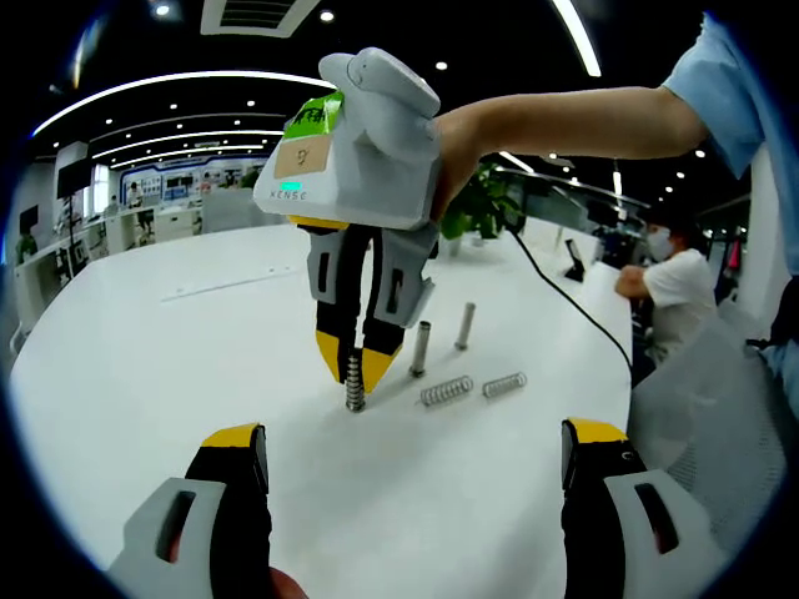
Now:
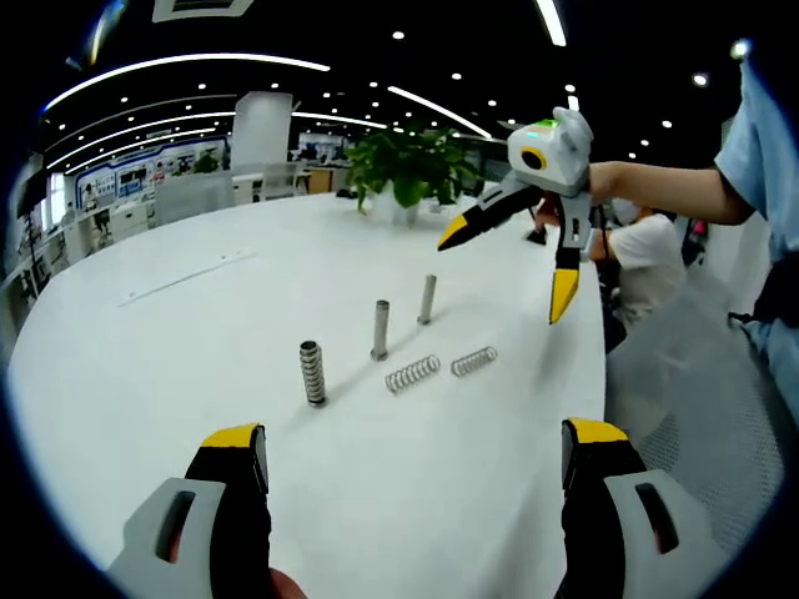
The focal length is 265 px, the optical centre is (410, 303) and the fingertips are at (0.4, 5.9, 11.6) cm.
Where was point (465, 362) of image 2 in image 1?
[496, 385]
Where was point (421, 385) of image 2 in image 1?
[453, 402]
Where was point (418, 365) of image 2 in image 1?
[452, 383]
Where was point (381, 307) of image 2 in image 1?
[423, 327]
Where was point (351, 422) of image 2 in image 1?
[385, 431]
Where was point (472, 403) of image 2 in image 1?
[499, 424]
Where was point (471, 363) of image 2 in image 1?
[501, 387]
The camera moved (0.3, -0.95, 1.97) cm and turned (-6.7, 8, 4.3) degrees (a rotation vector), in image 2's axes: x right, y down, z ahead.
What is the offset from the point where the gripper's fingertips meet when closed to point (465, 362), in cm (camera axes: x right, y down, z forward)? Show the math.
Same point in image 1: (496, 385)
Lens distortion: too large to triangulate
Estimated depth ≈ 24.6 cm
Right of the camera ≈ 5.3 cm
Down from the camera ≈ 5.7 cm
Offset = (right, down, depth) − fingertips = (5.3, 5.7, 24.6) − (0.4, 5.9, 11.6) = (4.9, -0.2, 13.0) cm
Between the fingers? no
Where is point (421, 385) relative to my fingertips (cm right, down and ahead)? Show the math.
Same point in image 1: (453, 402)
Lens distortion: too large to triangulate
Estimated depth ≈ 22.7 cm
Right of the camera ≈ 1.0 cm
Down from the camera ≈ 7.3 cm
Offset = (right, down, depth) − fingertips = (1.0, 7.3, 22.7) − (0.4, 5.9, 11.6) = (0.6, 1.4, 11.1) cm
Between the fingers? no
